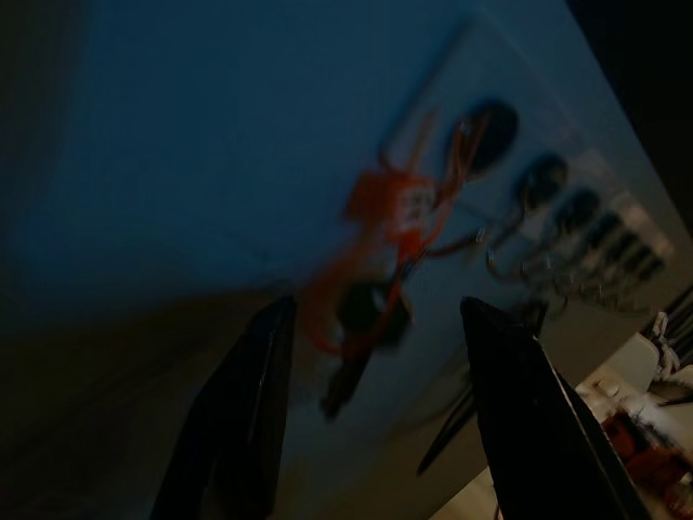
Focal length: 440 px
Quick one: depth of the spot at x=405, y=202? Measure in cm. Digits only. 11.3
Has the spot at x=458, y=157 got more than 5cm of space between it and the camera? yes
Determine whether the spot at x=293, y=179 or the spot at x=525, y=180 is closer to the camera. spot at x=293, y=179
